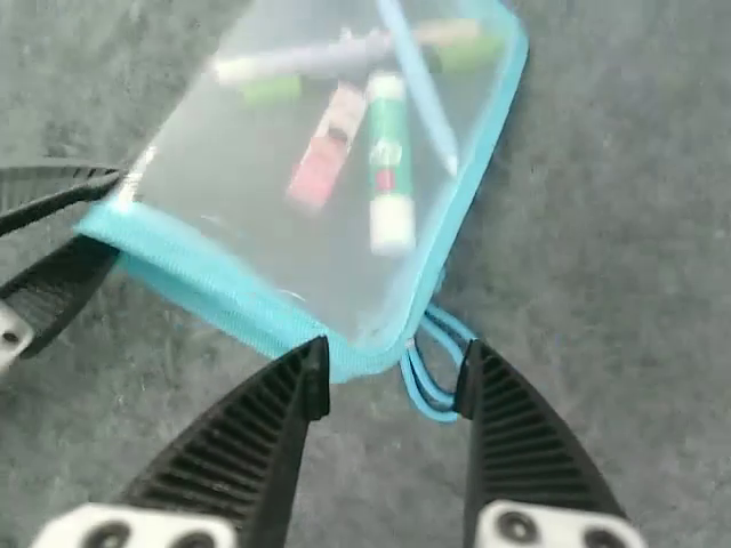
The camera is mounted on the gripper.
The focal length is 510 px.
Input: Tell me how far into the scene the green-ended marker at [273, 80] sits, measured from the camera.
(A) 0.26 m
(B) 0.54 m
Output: A
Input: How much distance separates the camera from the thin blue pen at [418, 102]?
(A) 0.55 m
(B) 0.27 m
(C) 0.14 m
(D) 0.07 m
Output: B
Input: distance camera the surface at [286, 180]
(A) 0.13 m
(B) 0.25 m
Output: B
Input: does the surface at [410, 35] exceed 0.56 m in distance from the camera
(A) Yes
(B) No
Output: B
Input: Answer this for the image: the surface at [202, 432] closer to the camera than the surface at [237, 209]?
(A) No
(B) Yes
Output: B
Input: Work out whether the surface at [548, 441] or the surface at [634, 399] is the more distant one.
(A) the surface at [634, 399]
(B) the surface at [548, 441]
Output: A
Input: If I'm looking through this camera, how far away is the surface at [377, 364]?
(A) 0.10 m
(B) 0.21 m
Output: B
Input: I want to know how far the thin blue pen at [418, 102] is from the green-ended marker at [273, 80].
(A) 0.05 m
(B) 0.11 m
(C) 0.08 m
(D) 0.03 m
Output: C
